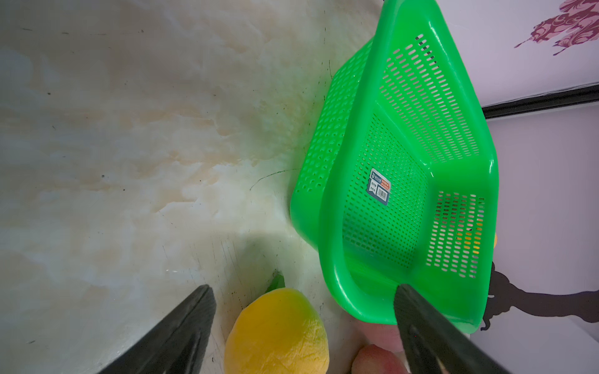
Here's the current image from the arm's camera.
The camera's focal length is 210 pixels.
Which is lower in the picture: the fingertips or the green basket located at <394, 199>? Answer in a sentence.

In the picture, the fingertips appear lower than the green basket located at <394, 199>.

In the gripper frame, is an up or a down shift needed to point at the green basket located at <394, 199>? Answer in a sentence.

The gripper should go down.

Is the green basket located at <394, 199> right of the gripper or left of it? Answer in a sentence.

It's right for the green basket located at <394, 199>.

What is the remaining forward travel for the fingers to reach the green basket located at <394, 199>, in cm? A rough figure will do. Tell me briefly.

Roughly 22 centimetres ahead of the tips.

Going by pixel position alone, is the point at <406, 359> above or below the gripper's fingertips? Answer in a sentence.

The point at <406, 359> appears below the gripper's fingertips in the photo.

